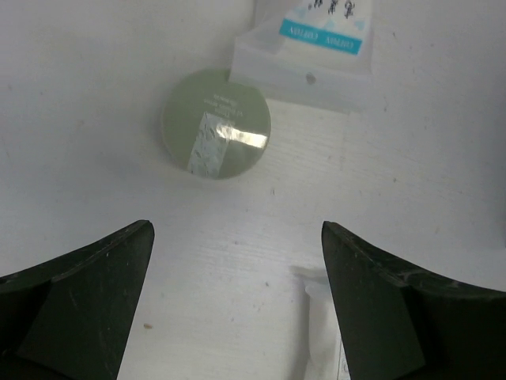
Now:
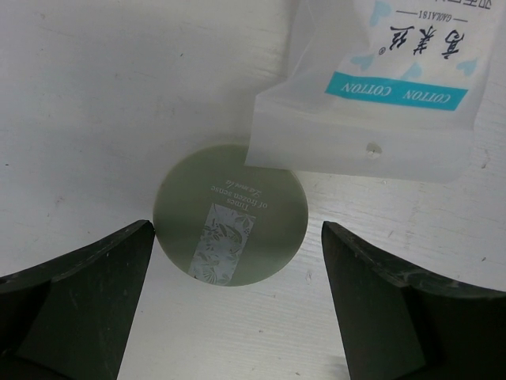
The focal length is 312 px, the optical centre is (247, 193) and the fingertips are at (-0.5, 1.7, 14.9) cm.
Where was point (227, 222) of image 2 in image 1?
[215, 126]
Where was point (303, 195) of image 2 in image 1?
[267, 108]
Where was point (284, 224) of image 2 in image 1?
[254, 129]
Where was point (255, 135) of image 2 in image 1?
[235, 63]
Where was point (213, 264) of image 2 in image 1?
[205, 160]
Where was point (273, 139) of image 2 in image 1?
[247, 66]
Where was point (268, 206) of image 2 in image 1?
[243, 114]
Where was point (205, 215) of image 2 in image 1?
[199, 121]
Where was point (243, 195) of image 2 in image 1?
[225, 106]
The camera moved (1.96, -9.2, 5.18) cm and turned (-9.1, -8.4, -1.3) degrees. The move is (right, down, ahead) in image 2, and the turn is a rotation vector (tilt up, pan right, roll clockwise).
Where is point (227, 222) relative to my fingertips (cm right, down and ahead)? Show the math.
Same point in image 1: (215, 126)
Lens distortion: small
Corrected for the turn = (215, 126) rotated by (9.1, 8.4, 1.3) degrees = (263, 72)
Disparity in y = 72 - 222 = -150 px
Pixels from centre = 72 - 193 = -121 px
Depth = (focal length * move down - pixels from centre * move ahead) / disparity = (312 * (-9.2) - (-121) * 5.18) / (-150) = (-2870.4 - (-626.78)) / (-150) = -2243.62 / (-150) = 15.0 cm
Right of the camera = (x - centre x) * depth / focal length = (227 - 247) * 15.0 / 312 = -1.0 cm
Down from the camera = (y - centre y) * depth / focal length = (222 - 193) * 15.0 / 312 = 1.4 cm
Offset = (right, down, depth) - fingertips = (-1.0, 1.4, 15.0) - (-0.5, 1.7, 14.9) = (-0.5, -0.3, 0.1) cm
Between the fingers? yes
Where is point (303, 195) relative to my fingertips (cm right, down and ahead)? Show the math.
Same point in image 1: (267, 108)
Lens distortion: small
Corrected for the turn = (267, 108) rotated by (9.1, 8.4, 1.3) degrees = (319, 50)
Disparity in y = 50 - 195 = -145 px
Pixels from centre = 50 - 193 = -143 px
Depth = (focal length * move down - pixels from centre * move ahead) / disparity = (312 * (-9.2) - (-143) * 5.18) / (-145) = (-2870.4 - (-740.74)) / (-145) = -2129.66 / (-145) = 14.7 cm
Right of the camera = (x - centre x) * depth / focal length = (303 - 247) * 14.7 / 312 = 2.6 cm
Down from the camera = (y - centre y) * depth / focal length = (195 - 193) * 14.7 / 312 = 0.1 cm
Offset = (right, down, depth) - fingertips = (2.6, 0.1, 14.7) - (-0.5, 1.7, 14.9) = (3.1, -1.6, -0.2) cm
Between the fingers? maybe
